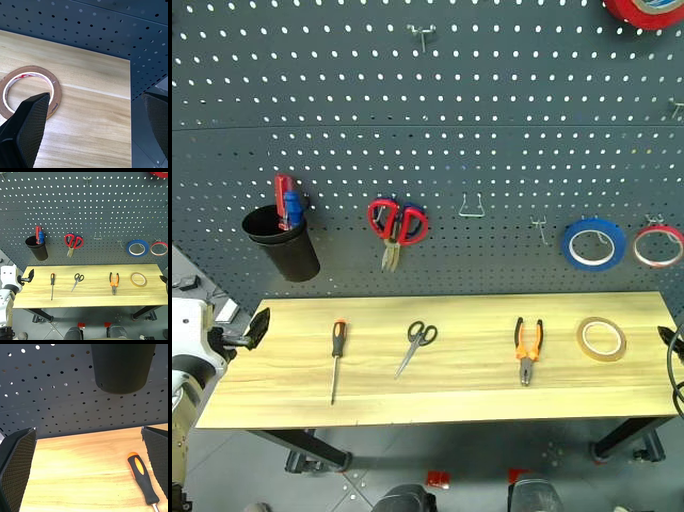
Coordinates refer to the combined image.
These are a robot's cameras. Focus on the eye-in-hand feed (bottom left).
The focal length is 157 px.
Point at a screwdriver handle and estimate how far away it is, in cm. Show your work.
Pixel: (142, 478)
Edge pixels: (130, 453), (155, 503)
Apparent size = √((155 − 130)² + (503 − 453)²) = 56 px
Real size ≈ 8.8 cm
Distance from the camera = focal length × real size / apparent size = 157 × 8.8 / 56 = 24.7 cm
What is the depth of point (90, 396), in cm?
31.0
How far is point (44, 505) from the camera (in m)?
0.277
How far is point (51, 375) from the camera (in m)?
0.270
